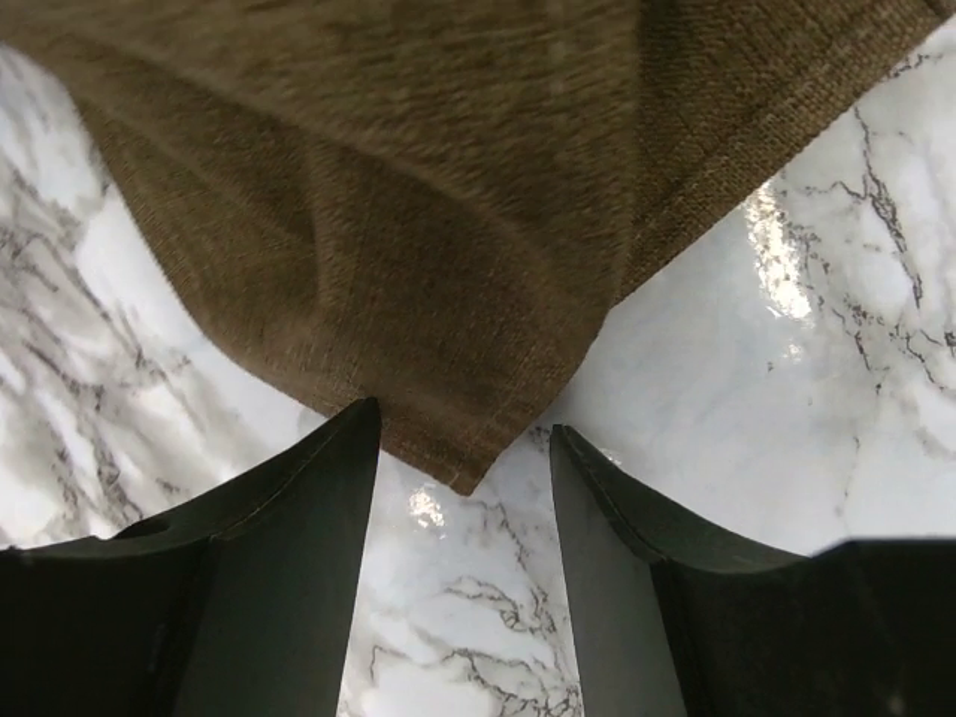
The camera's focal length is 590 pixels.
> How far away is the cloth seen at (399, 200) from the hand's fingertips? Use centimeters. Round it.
I'd put it at 6 centimeters.
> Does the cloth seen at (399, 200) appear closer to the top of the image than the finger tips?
Yes.
